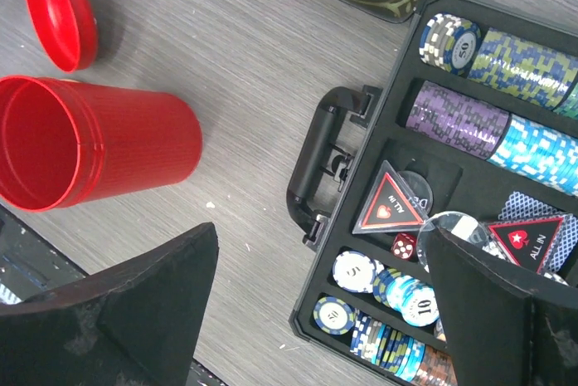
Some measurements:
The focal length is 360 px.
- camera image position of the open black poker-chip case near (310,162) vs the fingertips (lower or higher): higher
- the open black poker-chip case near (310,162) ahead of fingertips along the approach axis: 16.4 cm
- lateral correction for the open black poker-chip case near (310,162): left
